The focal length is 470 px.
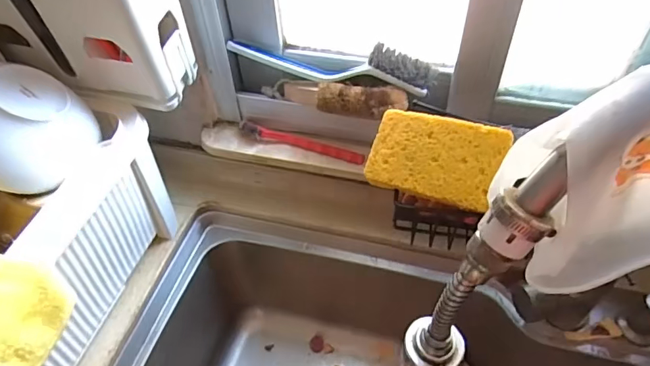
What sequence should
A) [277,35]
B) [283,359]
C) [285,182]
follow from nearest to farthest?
[277,35]
[285,182]
[283,359]

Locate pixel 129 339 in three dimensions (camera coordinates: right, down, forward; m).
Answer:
(-0.226, 0.181, 0.540)

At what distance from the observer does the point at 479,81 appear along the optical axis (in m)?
0.476

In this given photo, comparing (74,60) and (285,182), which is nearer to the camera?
(74,60)

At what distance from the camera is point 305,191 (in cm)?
67.8

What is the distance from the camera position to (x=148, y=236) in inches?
22.22

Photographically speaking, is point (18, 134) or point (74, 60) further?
point (74, 60)

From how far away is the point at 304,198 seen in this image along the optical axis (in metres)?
0.678

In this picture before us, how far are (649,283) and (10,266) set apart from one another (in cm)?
73.7

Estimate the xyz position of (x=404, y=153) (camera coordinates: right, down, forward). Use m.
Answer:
(0.067, -0.025, 0.392)

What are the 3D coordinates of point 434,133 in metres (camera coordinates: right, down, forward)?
(0.092, -0.041, 0.391)

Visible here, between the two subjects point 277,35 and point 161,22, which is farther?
point 277,35

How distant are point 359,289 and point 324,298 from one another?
0.243 ft

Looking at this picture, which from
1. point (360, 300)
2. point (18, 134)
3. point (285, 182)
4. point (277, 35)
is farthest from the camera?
point (360, 300)

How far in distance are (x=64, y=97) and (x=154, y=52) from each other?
0.097 metres

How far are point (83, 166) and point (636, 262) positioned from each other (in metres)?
0.454

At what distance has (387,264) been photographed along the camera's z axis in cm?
61.1

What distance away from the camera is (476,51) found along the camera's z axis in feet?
1.520

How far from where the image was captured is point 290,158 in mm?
586

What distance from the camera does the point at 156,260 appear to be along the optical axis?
23.03 inches

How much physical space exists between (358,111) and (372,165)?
149mm

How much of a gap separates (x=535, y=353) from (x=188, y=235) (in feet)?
1.915

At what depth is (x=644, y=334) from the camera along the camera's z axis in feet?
1.761
